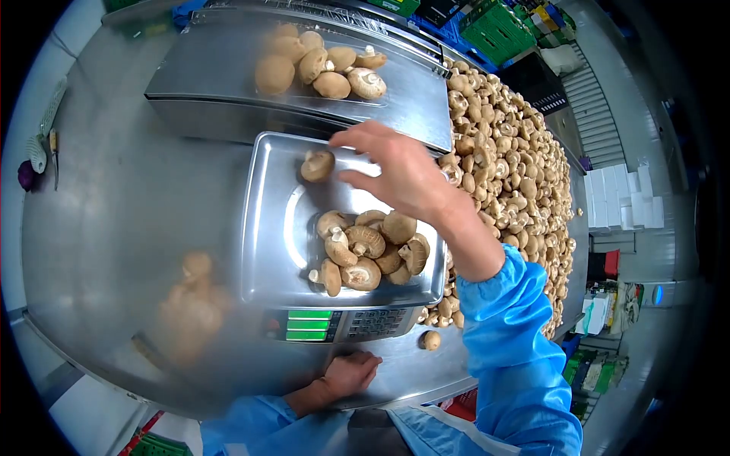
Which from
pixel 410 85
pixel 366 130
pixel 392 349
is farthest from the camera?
pixel 392 349

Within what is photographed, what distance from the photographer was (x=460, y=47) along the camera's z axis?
161.3 cm

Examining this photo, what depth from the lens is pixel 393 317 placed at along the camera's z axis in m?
0.41

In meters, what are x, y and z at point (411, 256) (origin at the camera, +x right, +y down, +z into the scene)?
(0.075, 0.046, 0.312)

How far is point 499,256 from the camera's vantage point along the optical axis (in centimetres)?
22.7

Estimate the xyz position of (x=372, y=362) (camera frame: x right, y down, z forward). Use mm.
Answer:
(30, 275, 401)

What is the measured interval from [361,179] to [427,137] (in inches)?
6.46

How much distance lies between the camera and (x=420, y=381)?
513 mm

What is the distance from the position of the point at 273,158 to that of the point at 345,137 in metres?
0.12

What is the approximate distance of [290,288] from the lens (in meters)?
0.31

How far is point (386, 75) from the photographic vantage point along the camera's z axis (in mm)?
322

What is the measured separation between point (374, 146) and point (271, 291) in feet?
0.78

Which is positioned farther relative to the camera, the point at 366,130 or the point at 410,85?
the point at 410,85

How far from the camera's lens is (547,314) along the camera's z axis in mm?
205

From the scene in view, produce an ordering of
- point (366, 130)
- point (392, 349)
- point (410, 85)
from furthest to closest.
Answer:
point (392, 349) > point (410, 85) > point (366, 130)

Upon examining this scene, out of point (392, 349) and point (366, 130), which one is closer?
point (366, 130)

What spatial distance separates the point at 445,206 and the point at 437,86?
28.1 cm

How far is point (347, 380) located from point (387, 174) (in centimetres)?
36.4

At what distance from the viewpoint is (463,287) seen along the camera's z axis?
0.25 meters

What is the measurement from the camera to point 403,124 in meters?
0.33

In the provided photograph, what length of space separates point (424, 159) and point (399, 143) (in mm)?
29

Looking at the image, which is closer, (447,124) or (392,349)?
(447,124)

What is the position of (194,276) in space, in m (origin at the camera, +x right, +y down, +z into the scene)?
(-0.266, 0.087, 0.311)
